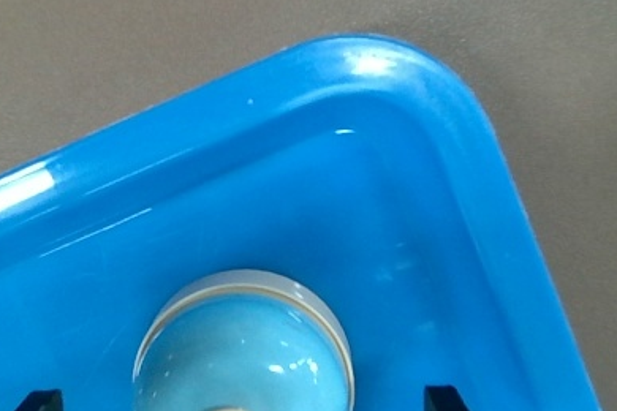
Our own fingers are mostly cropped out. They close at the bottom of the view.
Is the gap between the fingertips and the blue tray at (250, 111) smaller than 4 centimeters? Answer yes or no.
no
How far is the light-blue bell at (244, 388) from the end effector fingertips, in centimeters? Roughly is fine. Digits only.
2
